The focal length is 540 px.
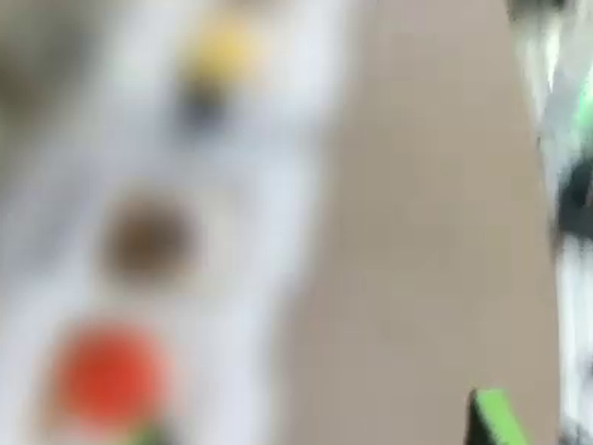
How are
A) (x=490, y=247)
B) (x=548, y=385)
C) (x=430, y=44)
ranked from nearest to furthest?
(x=548, y=385) < (x=490, y=247) < (x=430, y=44)

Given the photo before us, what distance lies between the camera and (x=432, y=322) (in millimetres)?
490

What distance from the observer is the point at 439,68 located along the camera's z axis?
2.234 feet

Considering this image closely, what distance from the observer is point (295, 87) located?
659mm

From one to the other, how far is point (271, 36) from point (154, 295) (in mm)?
402

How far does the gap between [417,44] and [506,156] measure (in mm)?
219

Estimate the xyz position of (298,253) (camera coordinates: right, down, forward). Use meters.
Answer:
(0.002, 0.030, 0.522)

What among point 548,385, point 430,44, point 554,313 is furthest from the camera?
point 430,44

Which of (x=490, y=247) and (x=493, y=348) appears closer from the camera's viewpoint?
(x=493, y=348)

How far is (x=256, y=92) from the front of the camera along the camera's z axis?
0.658 metres

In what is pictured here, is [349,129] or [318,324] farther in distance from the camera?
[349,129]

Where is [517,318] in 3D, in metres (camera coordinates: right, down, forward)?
(0.213, 0.089, 0.486)

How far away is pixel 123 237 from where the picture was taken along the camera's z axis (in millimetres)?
523

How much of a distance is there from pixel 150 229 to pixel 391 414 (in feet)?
0.954

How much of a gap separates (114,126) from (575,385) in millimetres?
646

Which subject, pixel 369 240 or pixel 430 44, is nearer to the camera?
pixel 369 240

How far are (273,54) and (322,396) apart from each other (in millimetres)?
448

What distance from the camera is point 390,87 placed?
0.663 metres

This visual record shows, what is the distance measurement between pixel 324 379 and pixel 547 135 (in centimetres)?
57.4

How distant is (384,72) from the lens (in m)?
0.681

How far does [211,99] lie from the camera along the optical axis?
0.646 m

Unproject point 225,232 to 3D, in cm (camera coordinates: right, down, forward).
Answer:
(-7.2, 1.0, 54.6)

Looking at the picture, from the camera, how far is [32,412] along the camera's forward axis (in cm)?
45.0
